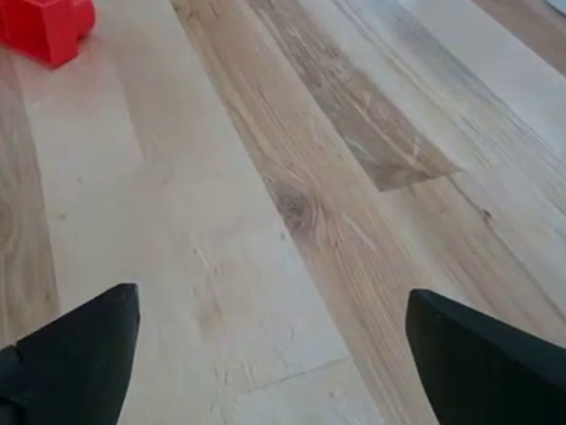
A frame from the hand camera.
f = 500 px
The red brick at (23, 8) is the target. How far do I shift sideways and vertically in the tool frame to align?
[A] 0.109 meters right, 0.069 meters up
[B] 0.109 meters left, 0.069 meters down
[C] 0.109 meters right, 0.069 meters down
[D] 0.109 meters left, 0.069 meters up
D
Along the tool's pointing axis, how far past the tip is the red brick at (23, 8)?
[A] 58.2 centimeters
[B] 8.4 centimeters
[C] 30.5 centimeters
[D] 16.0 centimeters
D
